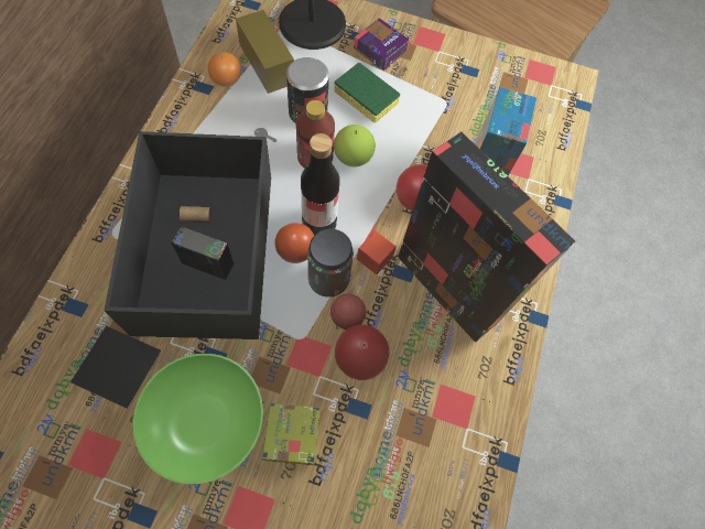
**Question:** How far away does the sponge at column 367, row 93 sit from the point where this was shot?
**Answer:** 107.5 cm.

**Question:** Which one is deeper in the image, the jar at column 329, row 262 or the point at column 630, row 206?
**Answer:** The point at column 630, row 206.

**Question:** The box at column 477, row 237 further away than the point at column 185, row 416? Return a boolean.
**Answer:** False

